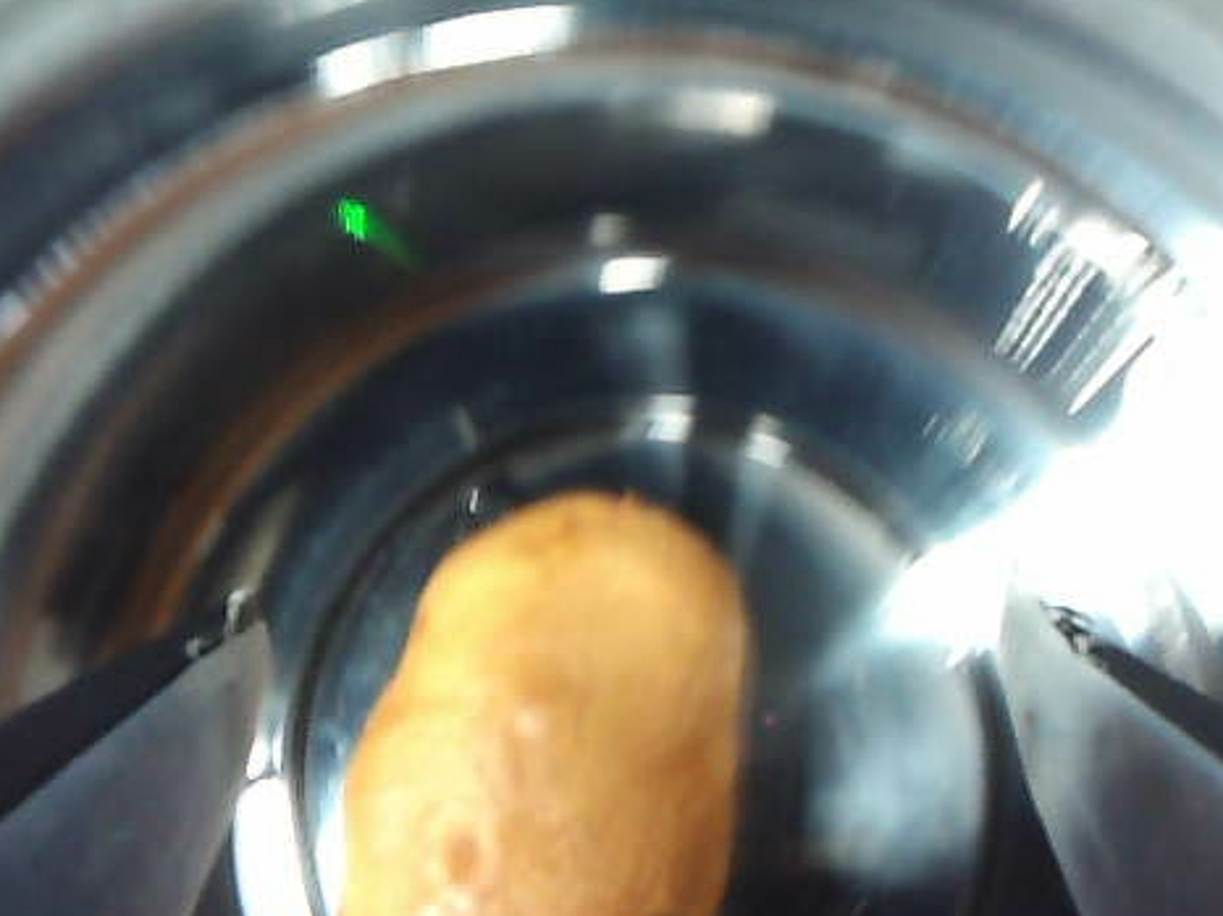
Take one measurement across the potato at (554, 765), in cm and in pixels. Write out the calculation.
True size: about 5.7 cm
Edge pixels: (353, 752), (738, 777)
Size in the image = sqrt((738 - 353)^2 + (777 - 752)^2) = 386 px
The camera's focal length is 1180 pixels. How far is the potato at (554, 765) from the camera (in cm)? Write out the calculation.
Depth = focal length * true size / size in the image = 1180 * 5.7 / 386 = 17.4 cm
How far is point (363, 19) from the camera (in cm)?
17.1
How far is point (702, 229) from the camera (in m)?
0.210
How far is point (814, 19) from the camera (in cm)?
16.1
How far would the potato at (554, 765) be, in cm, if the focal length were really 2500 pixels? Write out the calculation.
Depth = focal length * true size / size in the image = 2500 * 5.7 / 386 = 36.9 cm
